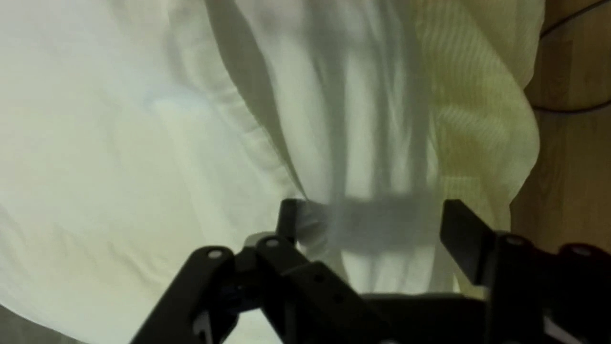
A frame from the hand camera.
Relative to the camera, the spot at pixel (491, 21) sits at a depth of 0.341 metres.
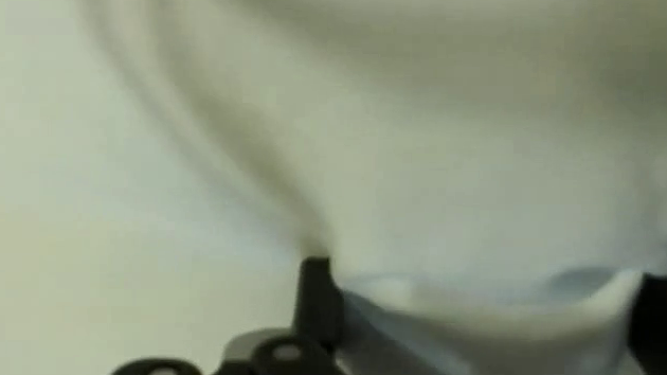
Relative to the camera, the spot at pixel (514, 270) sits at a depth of 0.139 metres.
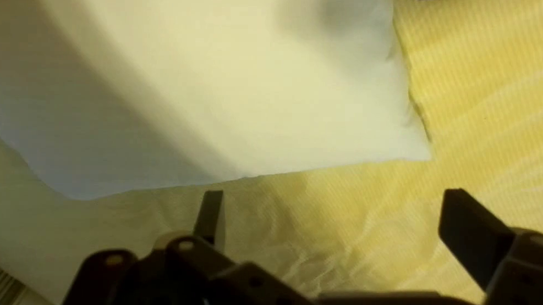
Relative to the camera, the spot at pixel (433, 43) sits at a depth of 0.593 metres.
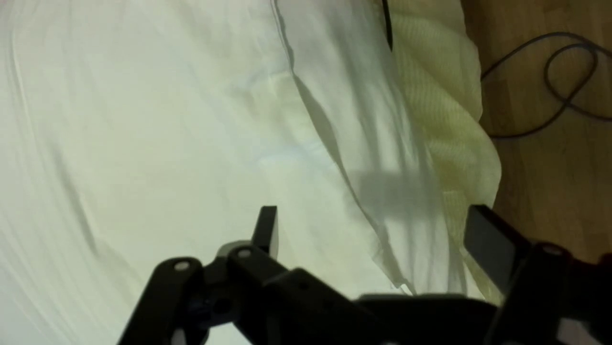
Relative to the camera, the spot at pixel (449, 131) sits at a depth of 0.439 metres.
